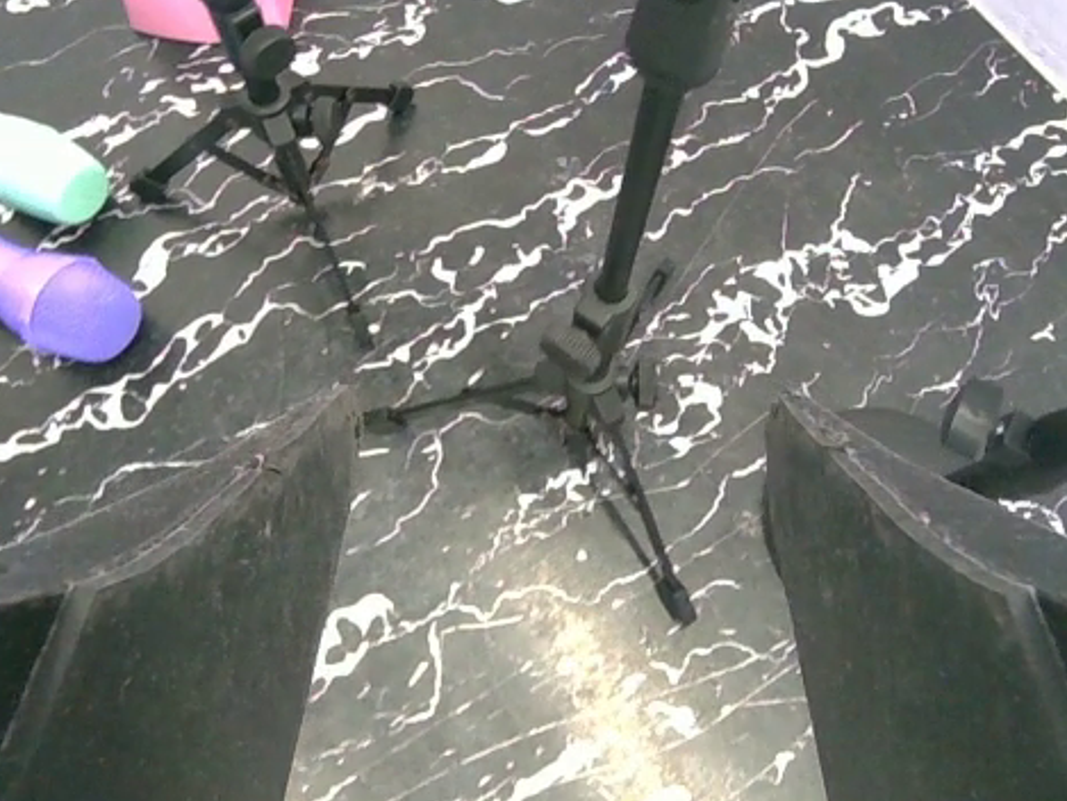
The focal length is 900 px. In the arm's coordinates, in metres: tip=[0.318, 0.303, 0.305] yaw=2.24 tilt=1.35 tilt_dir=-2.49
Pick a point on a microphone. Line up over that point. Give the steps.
Microphone: pixel (58, 301)
Going straight down, the gripper lands at: (519, 632)
Gap right in the image ≈ -0.217 m
Gap up in the image ≈ 0.133 m
Image right, in the arm's axes = (cos(yaw), sin(yaw)) = (cos(2.24), sin(2.24)) = (-0.620, 0.784)
Image up, in the arm's axes = (-sin(yaw), cos(yaw)) = (-0.784, -0.620)
Move = gap right · image right + gap up · image up = -0.217 · (-0.620, 0.784) + 0.133 · (-0.784, -0.620) = (0.030, -0.253) m
Target = tip + move = (0.318, 0.303) + (0.030, -0.253) = (0.348, 0.050) m
Length of the move = √(0.030² + (-0.253)²) = 0.255 m
Lined up already (within 0.02 m)? 0.255 ≥ 0.02, so no
